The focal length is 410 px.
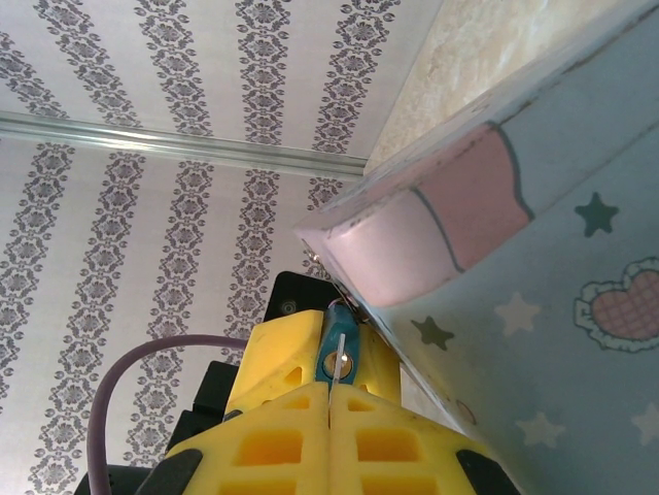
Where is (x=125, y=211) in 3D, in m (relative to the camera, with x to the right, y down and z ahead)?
(-0.393, -0.077, 0.773)

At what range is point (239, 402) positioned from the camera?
124 millimetres

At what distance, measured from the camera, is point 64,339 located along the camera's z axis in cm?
69.6

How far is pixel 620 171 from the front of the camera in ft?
0.194

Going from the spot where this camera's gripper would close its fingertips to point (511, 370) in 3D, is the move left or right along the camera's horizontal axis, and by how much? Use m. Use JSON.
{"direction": "right", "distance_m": 0.029}

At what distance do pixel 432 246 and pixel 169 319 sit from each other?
74.7 centimetres

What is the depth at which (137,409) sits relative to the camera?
0.683m

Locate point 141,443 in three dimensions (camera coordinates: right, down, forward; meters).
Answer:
(-0.314, 0.321, 0.670)

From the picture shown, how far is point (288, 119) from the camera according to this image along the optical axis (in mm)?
738

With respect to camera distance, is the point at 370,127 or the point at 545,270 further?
the point at 370,127

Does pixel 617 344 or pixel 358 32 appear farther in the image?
pixel 358 32

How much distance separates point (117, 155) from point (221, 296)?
35.5 centimetres

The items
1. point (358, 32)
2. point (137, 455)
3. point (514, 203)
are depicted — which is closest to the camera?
point (514, 203)

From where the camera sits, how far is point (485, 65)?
326mm

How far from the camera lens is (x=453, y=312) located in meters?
0.065

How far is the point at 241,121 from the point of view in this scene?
750 millimetres

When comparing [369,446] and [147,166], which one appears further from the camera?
[147,166]

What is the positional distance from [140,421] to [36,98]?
599mm

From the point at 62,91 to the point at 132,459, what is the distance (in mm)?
637

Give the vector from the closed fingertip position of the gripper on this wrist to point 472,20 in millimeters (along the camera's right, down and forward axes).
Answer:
(128, -244, 269)

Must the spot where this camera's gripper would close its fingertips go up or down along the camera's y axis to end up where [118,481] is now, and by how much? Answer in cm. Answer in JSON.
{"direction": "down", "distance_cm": 8.2}

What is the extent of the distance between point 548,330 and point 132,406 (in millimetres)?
764

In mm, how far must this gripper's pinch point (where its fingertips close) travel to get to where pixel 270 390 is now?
34

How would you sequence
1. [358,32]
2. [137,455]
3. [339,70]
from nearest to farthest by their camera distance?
1. [358,32]
2. [339,70]
3. [137,455]

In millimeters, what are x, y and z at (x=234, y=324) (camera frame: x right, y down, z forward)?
(-176, 133, 747)

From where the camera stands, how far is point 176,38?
1.882 feet

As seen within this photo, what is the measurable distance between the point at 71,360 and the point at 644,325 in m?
0.815
